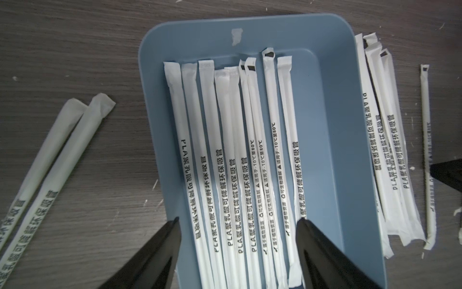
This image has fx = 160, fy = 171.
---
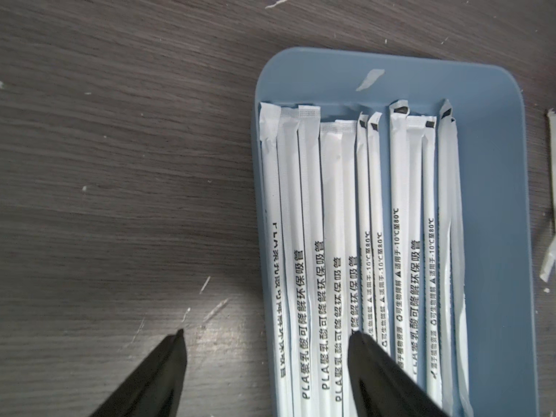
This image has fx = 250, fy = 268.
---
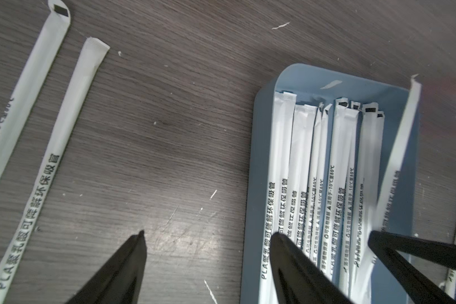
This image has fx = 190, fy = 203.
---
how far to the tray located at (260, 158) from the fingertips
9.1 centimetres
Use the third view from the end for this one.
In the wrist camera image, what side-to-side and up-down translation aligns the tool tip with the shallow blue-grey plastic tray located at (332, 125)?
Right by 11.0 centimetres; up by 2.1 centimetres
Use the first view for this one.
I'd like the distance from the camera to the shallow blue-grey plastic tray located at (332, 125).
18.0 centimetres
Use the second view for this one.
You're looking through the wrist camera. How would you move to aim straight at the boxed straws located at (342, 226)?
Right by 5.4 centimetres; up by 0.8 centimetres
